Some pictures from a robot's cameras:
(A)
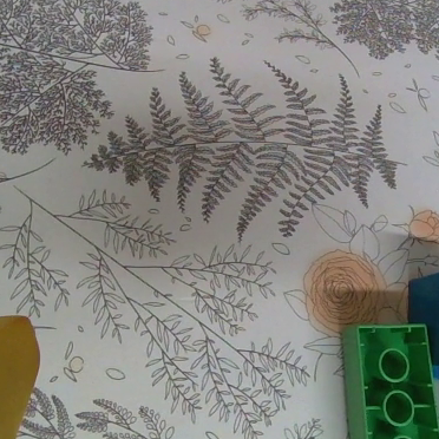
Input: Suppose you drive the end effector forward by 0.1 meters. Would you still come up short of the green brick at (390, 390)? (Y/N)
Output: N
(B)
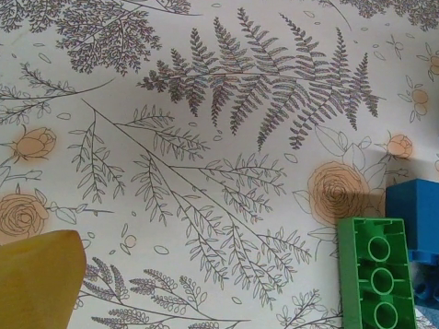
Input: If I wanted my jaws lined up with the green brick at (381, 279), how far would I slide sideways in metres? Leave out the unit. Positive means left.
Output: -0.065
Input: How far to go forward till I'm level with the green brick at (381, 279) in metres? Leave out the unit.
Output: 0.063
